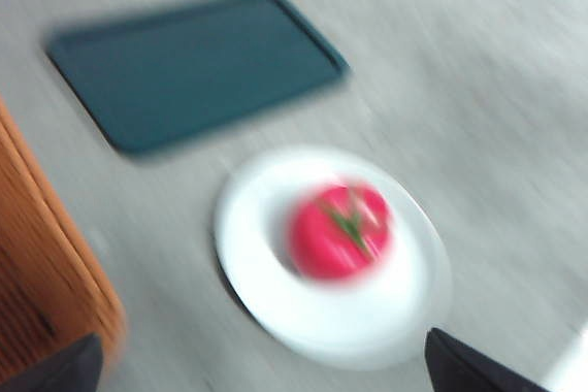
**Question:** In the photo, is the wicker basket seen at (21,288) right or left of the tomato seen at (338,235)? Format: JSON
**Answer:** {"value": "left"}

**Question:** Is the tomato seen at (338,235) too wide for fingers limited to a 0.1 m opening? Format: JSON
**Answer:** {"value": false}

